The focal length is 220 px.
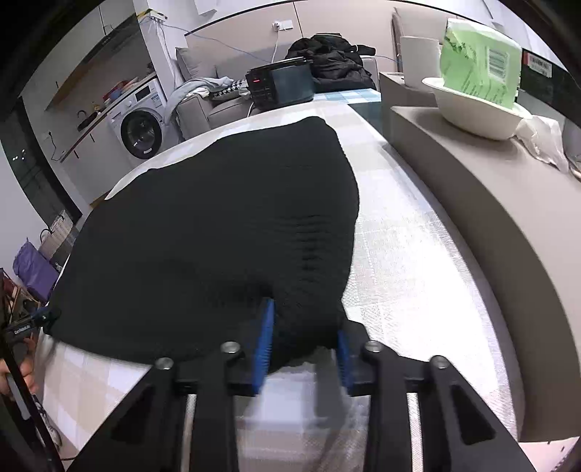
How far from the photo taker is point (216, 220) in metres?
0.203

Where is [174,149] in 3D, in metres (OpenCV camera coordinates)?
(-0.360, -0.292, 0.527)

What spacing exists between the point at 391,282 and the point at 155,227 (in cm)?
25.5

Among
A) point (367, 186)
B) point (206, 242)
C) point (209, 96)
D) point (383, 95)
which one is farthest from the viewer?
point (209, 96)

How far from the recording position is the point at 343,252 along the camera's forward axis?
152mm

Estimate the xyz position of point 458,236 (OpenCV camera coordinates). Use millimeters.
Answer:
(140, -11, 159)

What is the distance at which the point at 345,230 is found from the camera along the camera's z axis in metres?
0.165

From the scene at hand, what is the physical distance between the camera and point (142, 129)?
1.480 metres

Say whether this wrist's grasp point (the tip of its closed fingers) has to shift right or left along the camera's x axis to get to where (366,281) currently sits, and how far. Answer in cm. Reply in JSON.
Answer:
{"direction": "right", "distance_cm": 4.8}

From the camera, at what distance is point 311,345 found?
0.395ft

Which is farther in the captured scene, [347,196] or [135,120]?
[135,120]

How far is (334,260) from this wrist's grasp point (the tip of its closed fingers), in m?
0.041

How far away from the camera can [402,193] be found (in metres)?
0.207

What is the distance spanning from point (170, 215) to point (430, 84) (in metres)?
0.334

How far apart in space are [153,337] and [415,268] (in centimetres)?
20.9

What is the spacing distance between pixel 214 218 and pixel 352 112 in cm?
37.0

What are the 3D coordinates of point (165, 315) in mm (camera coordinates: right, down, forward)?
(-104, 51, 145)

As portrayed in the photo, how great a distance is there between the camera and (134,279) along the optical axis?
0.584 feet

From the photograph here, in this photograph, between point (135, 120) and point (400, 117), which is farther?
point (135, 120)

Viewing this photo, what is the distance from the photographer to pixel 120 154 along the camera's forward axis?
167.3 centimetres

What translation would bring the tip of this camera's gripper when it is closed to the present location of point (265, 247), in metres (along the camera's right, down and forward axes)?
(-0.025, -0.038, 0.032)

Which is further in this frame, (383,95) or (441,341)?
(383,95)

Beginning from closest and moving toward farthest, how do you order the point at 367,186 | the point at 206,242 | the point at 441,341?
1. the point at 441,341
2. the point at 206,242
3. the point at 367,186

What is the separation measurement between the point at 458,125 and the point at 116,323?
403 millimetres

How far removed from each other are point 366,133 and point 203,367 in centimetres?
36.6

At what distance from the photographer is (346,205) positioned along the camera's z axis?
18.2 centimetres

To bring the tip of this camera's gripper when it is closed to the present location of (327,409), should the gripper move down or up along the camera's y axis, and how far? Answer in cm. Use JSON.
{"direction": "down", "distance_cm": 5.6}
